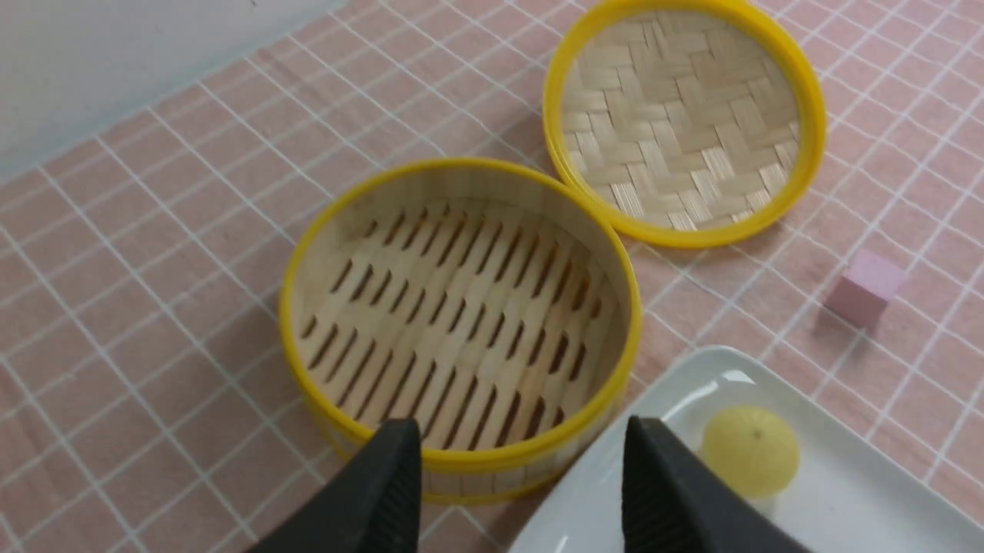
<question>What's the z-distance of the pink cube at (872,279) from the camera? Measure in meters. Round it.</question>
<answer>0.49</answer>
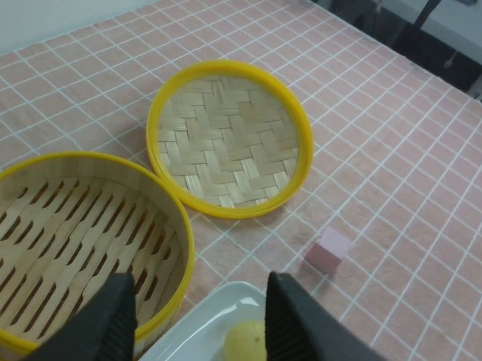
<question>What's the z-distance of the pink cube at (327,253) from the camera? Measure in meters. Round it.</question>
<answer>0.52</answer>
